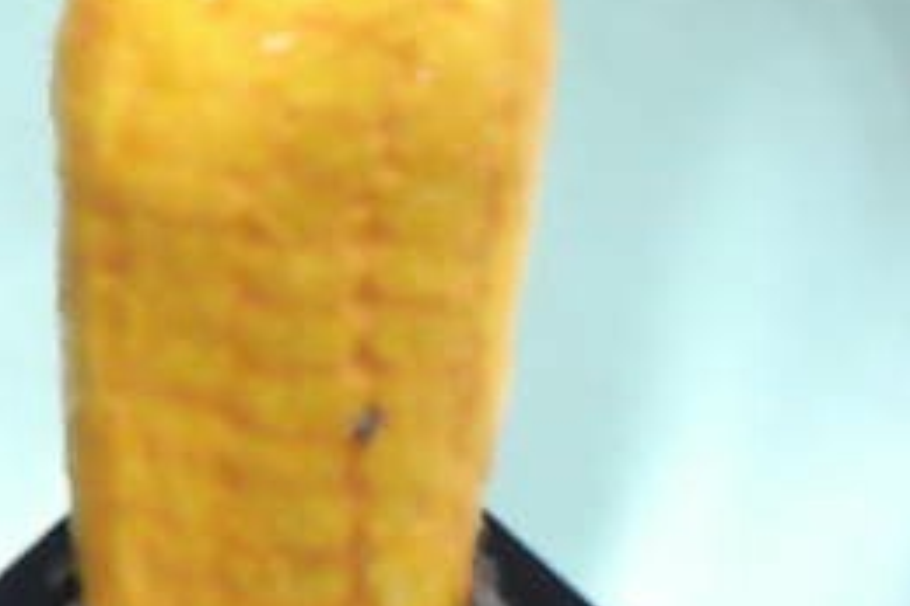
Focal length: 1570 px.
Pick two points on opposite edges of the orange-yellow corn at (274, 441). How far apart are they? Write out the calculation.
Real size ≈ 2.8 cm
Edge pixels: (71, 441), (491, 441)
Apparent size = 491 - 71 = 420 px
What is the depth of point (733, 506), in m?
0.196
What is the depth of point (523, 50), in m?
0.099
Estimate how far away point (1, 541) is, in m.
0.189
